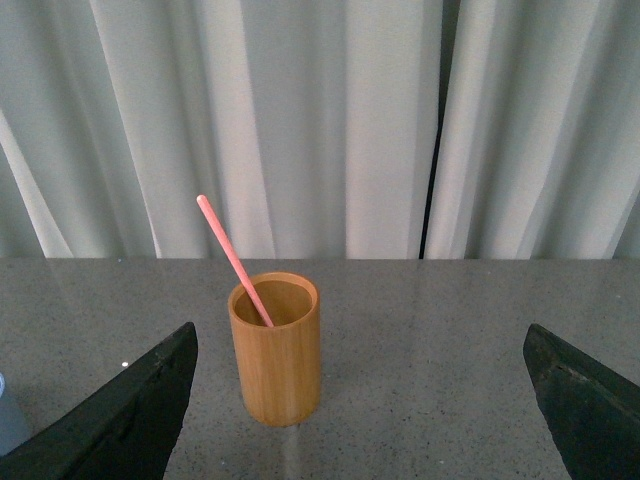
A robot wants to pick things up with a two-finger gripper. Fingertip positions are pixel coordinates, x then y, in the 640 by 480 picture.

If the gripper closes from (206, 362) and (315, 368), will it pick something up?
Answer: No

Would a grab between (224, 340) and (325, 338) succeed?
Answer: Yes

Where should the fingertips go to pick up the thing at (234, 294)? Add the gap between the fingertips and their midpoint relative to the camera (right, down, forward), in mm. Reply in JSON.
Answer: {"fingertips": [[226, 326], [321, 308]], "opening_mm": 90, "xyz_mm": [-42, 67, 373]}

